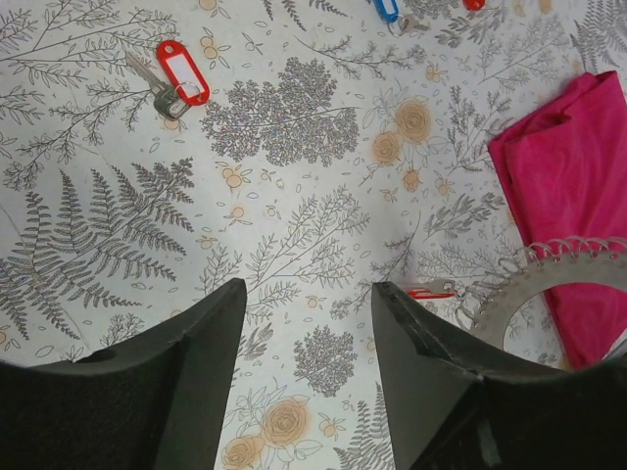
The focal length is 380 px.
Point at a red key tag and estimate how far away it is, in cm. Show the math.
Location: (174, 59)
Edge pixels: (164, 41), (201, 104)
Size in the image = sqrt((201 - 164)^2 + (104 - 41)^2) = 73 px
True size ≈ 4.9 cm
Distance from the camera = focal length * true size / size in the image = 380 * 4.9 / 73 = 25.5 cm
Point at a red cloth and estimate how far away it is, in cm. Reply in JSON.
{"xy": [560, 159], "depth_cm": 39.4}
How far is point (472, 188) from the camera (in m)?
0.387
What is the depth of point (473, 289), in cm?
39.2
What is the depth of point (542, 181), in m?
0.394
